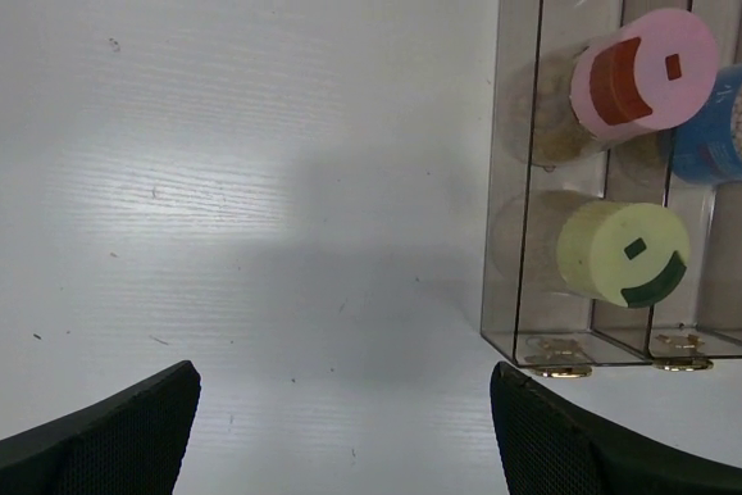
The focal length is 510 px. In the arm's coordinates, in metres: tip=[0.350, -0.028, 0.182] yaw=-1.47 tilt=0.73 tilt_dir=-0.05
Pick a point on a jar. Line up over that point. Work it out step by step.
Jar: at (622, 86)
Going straight down, the gripper lands at: (317, 295)
Gap right in the image: about 0.121 m
Gap up in the image: about 0.099 m
Image right, in the arm's axes = (cos(yaw), sin(yaw)) = (cos(-1.47), sin(-1.47)) = (0.101, -0.995)
Image up, in the arm's axes = (-sin(yaw), cos(yaw)) = (0.995, 0.101)
Move = gap right * image right + gap up * image up = 0.121 * (0.101, -0.995) + 0.099 * (0.995, 0.101) = (0.111, -0.110) m
Goal = tip + move = (0.350, -0.028) + (0.111, -0.110) = (0.461, -0.138) m
Length of the move = sqrt(0.111^2 + (-0.110)^2) = 0.156 m
Lined up to begin with (within 0.02 m)? 0.156 >= 0.02, so no
